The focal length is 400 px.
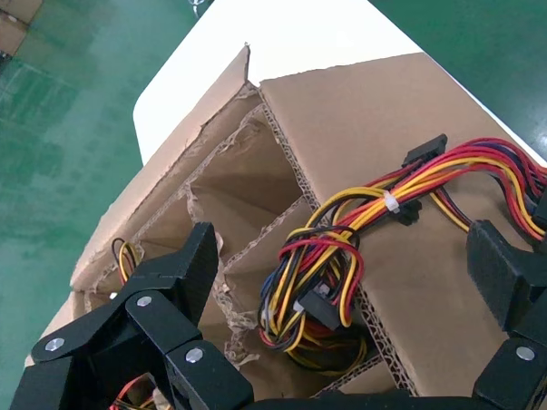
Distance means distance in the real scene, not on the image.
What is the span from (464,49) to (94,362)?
1.376 m

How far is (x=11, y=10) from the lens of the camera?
4881 mm

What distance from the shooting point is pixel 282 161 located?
1.051 feet

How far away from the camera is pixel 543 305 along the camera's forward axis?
9.5 cm

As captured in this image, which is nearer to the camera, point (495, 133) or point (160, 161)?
point (495, 133)

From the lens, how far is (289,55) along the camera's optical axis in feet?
2.350

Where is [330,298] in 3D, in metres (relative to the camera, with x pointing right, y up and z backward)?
(0.026, -0.043, -0.178)

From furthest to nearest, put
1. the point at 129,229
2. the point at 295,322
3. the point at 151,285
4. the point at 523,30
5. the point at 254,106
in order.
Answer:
the point at 523,30
the point at 129,229
the point at 254,106
the point at 295,322
the point at 151,285

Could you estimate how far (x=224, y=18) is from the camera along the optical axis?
2.999 ft

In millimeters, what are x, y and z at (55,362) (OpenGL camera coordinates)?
(-48, -35, -93)

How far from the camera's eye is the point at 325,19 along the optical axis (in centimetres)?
68.4

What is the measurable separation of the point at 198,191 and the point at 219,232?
4.0cm

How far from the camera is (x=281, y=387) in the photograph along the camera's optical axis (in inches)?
8.83

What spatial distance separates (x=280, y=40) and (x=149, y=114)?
42.3 cm

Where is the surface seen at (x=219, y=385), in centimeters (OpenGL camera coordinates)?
(-1.1, -3.7, -8.1)

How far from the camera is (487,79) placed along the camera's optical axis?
3.661 ft

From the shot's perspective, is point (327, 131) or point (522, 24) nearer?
point (327, 131)

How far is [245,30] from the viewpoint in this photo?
0.841 meters

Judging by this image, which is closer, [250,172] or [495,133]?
[495,133]

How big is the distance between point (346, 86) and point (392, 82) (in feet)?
0.104

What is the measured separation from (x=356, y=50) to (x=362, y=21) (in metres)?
0.056

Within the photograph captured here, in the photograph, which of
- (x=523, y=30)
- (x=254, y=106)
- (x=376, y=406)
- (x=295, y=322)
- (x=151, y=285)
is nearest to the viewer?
(x=376, y=406)

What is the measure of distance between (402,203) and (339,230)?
0.096ft
